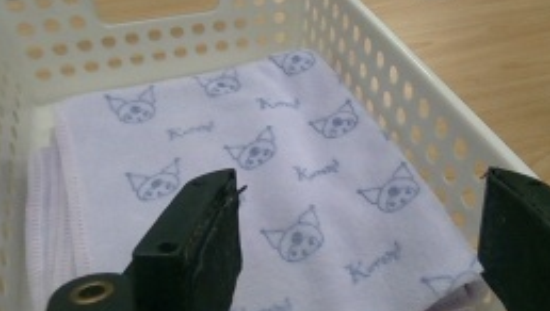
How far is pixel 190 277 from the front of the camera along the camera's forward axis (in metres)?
0.07

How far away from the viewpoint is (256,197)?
22.8 centimetres

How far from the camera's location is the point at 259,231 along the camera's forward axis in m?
0.21

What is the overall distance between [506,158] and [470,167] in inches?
0.83

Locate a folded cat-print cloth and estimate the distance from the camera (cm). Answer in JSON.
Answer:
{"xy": [288, 177], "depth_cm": 23.4}

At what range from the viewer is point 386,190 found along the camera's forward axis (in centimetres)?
22.0

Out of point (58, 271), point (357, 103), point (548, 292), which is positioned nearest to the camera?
point (548, 292)

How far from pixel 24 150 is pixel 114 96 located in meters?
0.06

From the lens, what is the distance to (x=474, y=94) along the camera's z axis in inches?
13.32

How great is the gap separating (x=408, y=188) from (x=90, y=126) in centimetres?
17.2

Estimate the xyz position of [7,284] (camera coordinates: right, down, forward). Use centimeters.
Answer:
(-11.7, 5.7, 21.0)

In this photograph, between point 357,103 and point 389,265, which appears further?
point 357,103

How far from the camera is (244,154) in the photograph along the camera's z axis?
0.25 metres

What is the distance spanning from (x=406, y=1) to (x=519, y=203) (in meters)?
0.42

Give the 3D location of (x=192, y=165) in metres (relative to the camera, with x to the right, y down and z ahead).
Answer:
(-0.042, 0.005, 0.245)

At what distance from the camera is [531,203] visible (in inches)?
3.15

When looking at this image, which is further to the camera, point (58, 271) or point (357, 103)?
point (357, 103)

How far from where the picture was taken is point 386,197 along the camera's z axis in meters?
0.22
